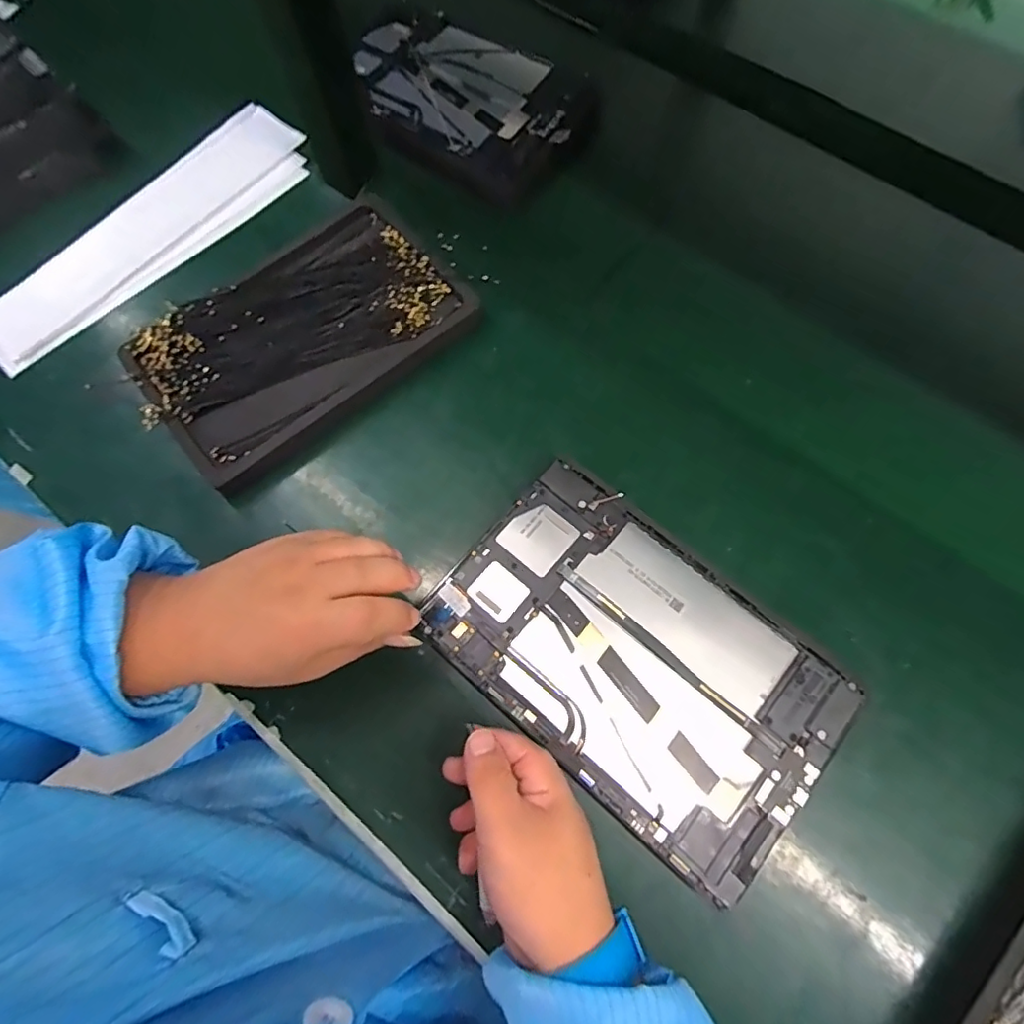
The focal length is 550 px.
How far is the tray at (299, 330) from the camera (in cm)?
44.4
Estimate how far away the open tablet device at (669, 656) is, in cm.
34.6
